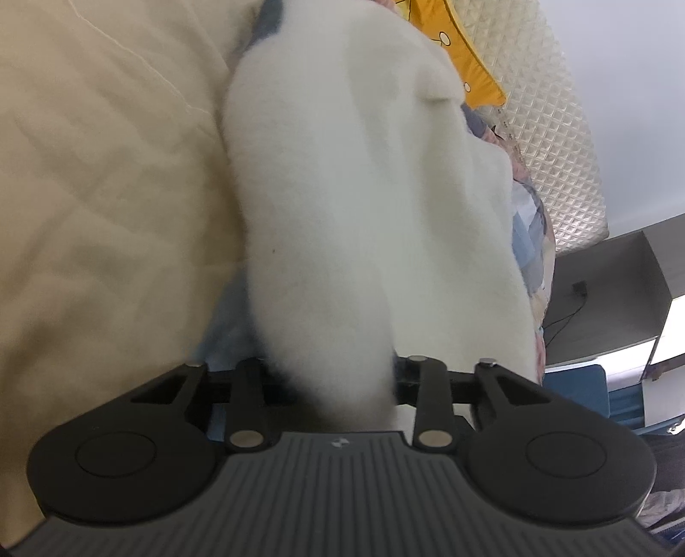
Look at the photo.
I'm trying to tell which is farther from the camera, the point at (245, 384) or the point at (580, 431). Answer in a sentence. Between the point at (245, 384) and the point at (580, 431), the object deeper in the scene is the point at (245, 384).
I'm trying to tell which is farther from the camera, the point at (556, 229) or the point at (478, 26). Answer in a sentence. Between the point at (556, 229) and the point at (478, 26), the object deeper in the scene is the point at (556, 229).
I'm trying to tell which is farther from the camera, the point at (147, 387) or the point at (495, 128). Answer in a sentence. Between the point at (147, 387) and the point at (495, 128), the object deeper in the scene is the point at (495, 128).
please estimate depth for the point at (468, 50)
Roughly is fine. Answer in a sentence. The depth at the point at (468, 50) is 775 mm.
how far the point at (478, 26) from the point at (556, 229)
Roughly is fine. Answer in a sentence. Going straight from the point at (478, 26) to the point at (556, 229) covers 990 mm.
